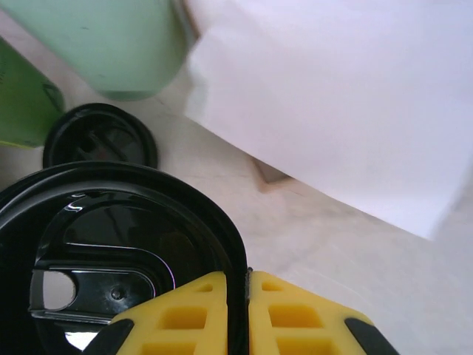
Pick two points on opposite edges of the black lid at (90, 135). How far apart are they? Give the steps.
Actual span ≈ 8.0 cm
Edges: (48, 135), (151, 135)
Span in pixels = 151 − 48 = 103 px
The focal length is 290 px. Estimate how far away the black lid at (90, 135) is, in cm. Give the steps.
Distance from the camera = focal length × actual span ÷ span in pixels = 290 × 8.0 ÷ 103 = 22.5 cm
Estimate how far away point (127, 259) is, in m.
0.109
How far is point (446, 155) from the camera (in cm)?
18.5
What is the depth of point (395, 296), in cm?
23.1
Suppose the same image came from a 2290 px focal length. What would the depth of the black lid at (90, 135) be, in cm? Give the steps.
Distance from the camera = focal length × actual span ÷ span in pixels = 2290 × 8.0 ÷ 103 = 177.9 cm
